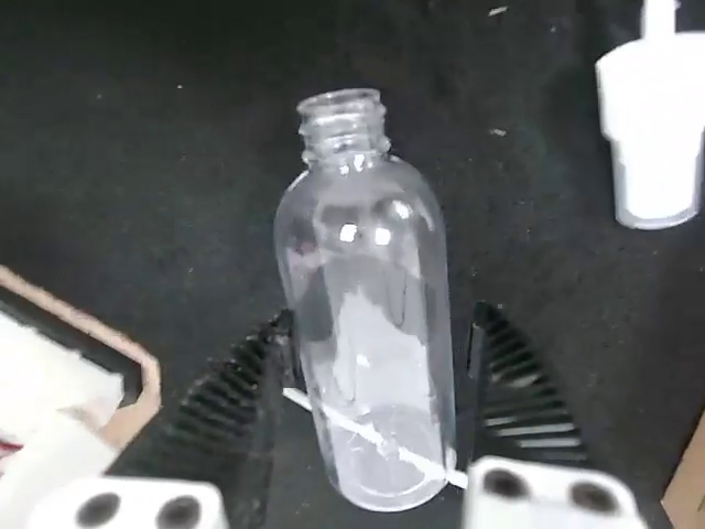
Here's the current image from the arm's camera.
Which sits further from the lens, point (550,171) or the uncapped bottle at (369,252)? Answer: Point (550,171) is farther.
